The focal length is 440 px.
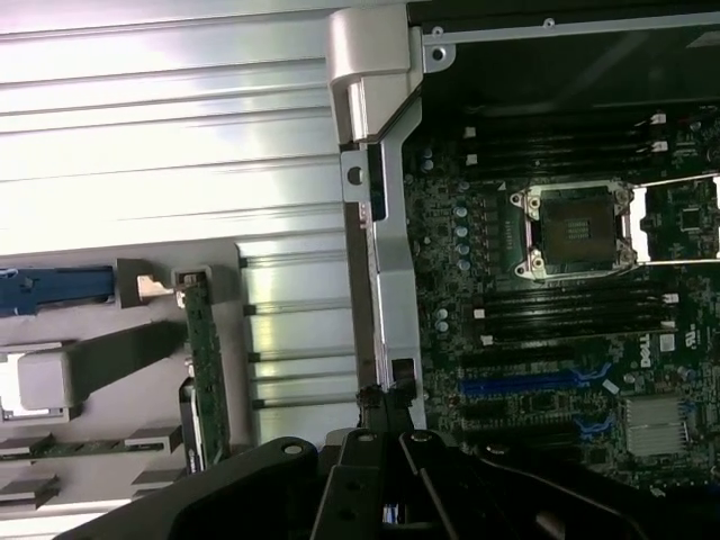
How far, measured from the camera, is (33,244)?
1.214 feet

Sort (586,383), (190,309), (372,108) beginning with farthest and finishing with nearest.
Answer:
1. (586,383)
2. (190,309)
3. (372,108)

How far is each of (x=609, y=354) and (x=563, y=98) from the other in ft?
0.659

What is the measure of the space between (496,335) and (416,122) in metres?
0.194

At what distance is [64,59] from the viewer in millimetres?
364

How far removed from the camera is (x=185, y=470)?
36.2 centimetres

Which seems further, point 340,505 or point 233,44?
point 233,44

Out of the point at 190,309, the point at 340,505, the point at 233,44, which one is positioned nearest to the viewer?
the point at 340,505

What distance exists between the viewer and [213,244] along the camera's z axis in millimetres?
364

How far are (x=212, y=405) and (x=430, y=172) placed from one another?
0.775 feet

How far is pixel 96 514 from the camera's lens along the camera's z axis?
377mm

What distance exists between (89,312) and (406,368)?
29.3cm

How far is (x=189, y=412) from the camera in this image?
0.947 ft

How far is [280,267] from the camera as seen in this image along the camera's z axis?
36.7 centimetres

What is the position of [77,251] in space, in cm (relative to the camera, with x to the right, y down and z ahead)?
(-23.6, -2.0, 36.7)

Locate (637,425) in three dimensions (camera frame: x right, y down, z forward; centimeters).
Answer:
(22.0, 11.9, 34.6)

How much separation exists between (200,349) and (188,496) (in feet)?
0.754

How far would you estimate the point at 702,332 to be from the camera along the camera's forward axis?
0.349 metres

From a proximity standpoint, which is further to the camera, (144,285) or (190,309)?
(144,285)

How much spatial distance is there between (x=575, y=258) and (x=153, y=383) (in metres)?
0.356

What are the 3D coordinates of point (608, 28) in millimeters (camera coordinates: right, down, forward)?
(112, -111, 197)

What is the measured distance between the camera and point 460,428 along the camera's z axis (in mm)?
352
